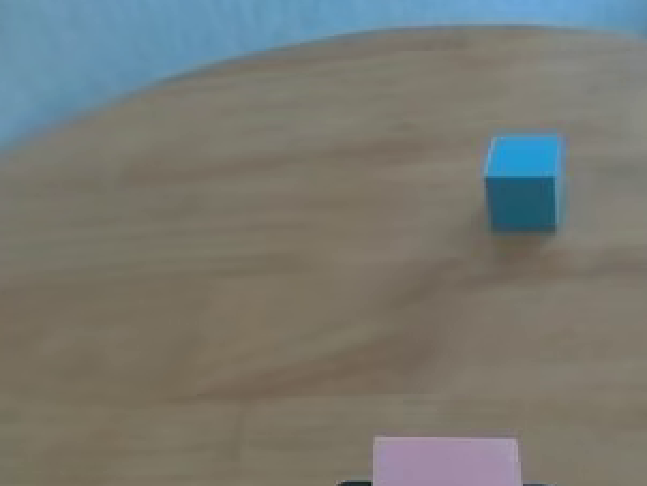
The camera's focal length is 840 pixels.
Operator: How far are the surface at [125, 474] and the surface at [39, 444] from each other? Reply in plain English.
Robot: The estimated distance from the surface at [39, 444] to the surface at [125, 474] is 1.7 in.
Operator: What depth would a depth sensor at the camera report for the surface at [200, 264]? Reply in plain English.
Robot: The depth of the surface at [200, 264] is 15.7 in.
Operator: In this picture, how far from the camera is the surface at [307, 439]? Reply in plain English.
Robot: The z-distance from the camera to the surface at [307, 439] is 11.9 in.
